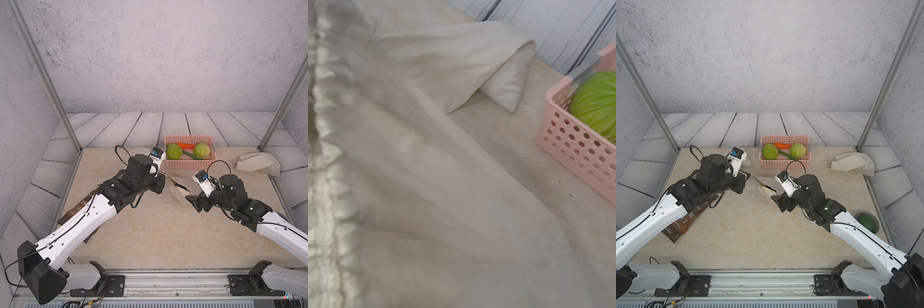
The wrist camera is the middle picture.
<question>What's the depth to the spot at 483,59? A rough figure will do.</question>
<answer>Around 414 mm.</answer>
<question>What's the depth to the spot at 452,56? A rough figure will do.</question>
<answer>Around 411 mm.</answer>
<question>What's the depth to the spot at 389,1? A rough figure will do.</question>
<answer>Around 619 mm.</answer>
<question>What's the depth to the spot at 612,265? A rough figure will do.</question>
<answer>Around 324 mm.</answer>
